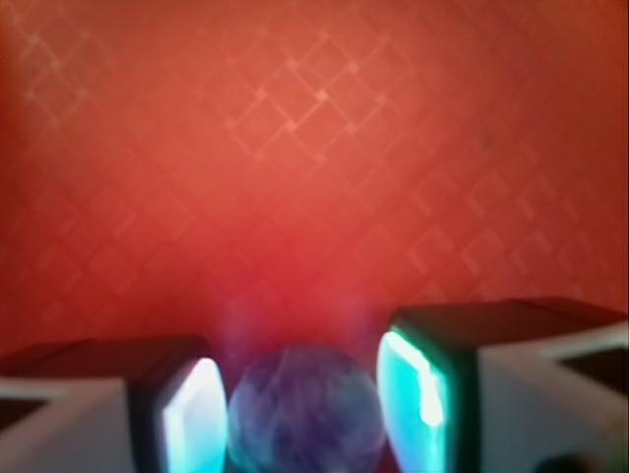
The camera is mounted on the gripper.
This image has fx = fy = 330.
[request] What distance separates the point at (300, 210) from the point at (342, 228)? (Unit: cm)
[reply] 0.9 centimetres.
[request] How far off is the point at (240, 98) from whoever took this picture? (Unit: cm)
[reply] 6.3 centimetres.
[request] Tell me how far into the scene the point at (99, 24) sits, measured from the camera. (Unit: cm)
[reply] 6.1 centimetres.
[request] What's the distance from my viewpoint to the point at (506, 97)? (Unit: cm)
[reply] 6.4 centimetres.
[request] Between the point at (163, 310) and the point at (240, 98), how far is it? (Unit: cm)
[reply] 4.6 centimetres.
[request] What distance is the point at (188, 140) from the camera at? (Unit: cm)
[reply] 6.4 centimetres.
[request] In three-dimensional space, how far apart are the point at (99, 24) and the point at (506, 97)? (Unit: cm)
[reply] 8.5 centimetres.
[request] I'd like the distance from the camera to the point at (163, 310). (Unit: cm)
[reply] 6.7 centimetres.
